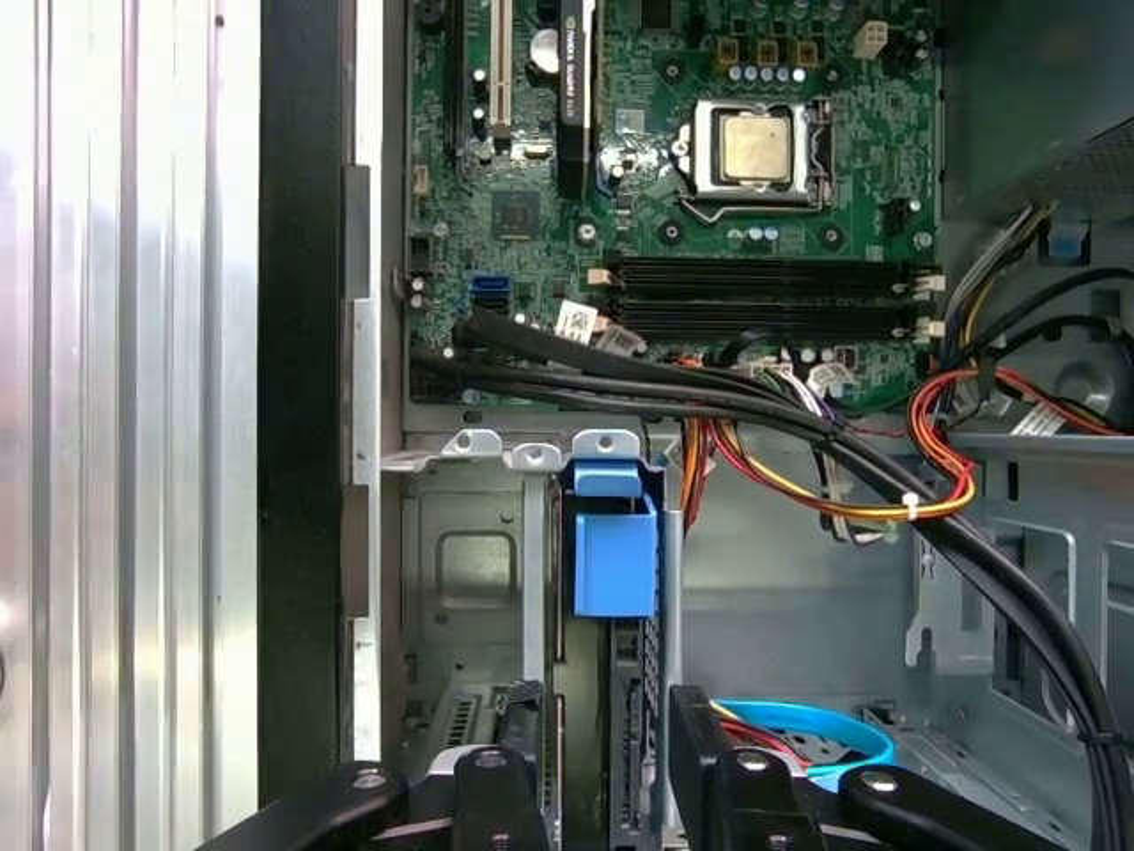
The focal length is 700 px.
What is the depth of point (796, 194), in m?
0.318
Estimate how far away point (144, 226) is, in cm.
32.8
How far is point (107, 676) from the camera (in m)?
0.329
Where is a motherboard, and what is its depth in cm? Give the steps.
Position in the image: (651, 178)
Edge pixels: (410, 202), (934, 202)
Size in the image = 934 − 410 = 524 px
Actual size ≈ 24.3 cm
Distance from the camera = focal length × actual size / size in the image = 700 × 24.3 / 524 = 32.5 cm
